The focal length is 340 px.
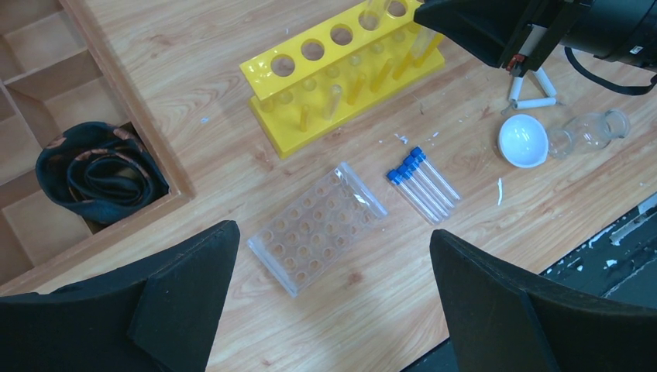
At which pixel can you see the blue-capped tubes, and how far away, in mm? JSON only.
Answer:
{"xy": [422, 182], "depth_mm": 398}

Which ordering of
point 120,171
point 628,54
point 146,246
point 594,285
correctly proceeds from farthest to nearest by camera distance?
1. point 594,285
2. point 146,246
3. point 120,171
4. point 628,54

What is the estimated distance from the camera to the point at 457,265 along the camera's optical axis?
0.115 meters

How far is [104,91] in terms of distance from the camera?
0.364 metres

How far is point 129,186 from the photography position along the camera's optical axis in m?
0.314

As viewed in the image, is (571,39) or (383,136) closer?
(571,39)

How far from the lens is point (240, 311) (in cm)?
35.9

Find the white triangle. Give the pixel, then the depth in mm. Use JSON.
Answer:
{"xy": [534, 91], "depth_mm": 433}

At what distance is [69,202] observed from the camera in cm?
28.6

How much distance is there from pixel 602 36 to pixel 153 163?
35.3cm

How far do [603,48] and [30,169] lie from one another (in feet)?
1.524

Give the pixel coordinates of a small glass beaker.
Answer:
[589,132]

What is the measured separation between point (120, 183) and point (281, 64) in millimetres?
189

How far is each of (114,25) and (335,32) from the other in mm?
259

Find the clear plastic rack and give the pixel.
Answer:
[318, 229]

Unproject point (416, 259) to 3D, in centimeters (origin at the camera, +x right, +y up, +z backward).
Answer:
(9.6, -8.1, -38.9)

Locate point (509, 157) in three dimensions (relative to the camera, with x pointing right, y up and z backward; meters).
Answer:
(0.211, 0.038, -0.400)

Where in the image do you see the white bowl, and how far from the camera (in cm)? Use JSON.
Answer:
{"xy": [523, 141], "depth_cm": 40.6}

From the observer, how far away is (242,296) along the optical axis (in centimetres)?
36.2

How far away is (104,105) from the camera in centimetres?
36.3

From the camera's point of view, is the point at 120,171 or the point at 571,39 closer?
the point at 571,39

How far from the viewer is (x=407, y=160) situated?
0.393m
